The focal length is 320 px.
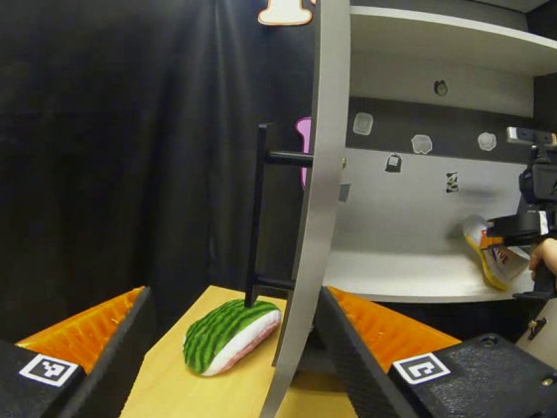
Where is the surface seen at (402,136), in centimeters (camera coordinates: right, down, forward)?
(24.6, -14.9, 57.3)

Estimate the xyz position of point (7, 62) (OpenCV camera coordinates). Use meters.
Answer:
(-0.471, -0.270, 0.344)

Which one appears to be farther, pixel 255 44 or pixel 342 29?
pixel 255 44

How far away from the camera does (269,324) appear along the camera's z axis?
760 mm

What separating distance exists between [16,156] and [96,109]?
231 mm

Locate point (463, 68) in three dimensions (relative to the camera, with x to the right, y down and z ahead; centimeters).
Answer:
(39.1, -29.6, 50.8)

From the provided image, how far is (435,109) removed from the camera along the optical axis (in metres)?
0.546

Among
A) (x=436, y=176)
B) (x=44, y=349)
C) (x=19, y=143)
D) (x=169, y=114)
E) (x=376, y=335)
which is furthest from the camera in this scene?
(x=169, y=114)

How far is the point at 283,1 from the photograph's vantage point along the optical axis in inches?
32.50

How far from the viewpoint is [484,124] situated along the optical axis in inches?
21.27

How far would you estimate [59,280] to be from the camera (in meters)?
0.583

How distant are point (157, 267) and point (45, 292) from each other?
0.418 meters

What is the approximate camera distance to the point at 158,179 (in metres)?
0.871

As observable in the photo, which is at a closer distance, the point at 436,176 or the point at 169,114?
the point at 436,176

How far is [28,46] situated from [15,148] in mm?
224

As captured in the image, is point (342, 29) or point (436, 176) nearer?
point (342, 29)

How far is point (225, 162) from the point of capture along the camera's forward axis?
3.418 feet

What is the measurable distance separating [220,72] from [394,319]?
3.437 ft

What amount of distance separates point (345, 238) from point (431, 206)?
0.644 ft

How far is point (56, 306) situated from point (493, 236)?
89.4 centimetres

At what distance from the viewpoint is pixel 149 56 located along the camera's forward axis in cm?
69.7

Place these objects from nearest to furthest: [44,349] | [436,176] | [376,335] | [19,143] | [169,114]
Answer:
1. [44,349]
2. [376,335]
3. [19,143]
4. [436,176]
5. [169,114]

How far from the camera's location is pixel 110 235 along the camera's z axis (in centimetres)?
72.3
